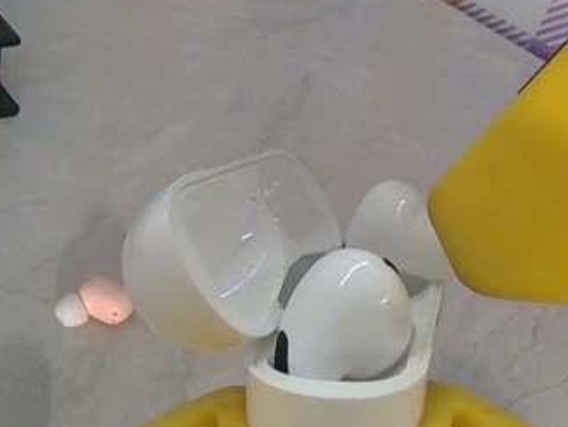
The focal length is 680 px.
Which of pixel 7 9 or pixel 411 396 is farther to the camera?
pixel 7 9

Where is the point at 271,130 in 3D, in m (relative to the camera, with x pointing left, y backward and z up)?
(0.006, -0.388, 0.048)

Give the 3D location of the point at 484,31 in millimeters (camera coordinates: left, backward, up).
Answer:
(-180, -591, 163)

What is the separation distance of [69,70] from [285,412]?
349mm

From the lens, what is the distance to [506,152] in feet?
0.244

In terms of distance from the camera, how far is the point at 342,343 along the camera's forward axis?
0.246 ft

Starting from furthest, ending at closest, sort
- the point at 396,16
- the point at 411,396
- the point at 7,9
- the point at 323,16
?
the point at 396,16
the point at 323,16
the point at 7,9
the point at 411,396

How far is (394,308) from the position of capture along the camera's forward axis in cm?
7.5

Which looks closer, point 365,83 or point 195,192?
point 195,192

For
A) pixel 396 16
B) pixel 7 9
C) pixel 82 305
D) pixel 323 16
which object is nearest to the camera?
pixel 82 305

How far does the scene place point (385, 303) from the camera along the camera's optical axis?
0.075m

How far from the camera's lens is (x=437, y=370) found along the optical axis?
11.19 inches

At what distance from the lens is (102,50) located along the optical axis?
0.409m

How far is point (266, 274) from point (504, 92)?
0.467m

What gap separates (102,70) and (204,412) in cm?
34.2

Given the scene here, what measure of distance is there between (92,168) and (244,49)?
0.545ft

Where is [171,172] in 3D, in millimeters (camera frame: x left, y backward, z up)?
(55, -339, 21)

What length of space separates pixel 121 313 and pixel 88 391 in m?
0.030

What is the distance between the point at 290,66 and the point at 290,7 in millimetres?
96

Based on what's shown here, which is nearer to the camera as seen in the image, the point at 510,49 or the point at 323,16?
the point at 323,16

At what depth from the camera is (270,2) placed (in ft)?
1.707

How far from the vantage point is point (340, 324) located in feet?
0.247

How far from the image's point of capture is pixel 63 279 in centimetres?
27.4
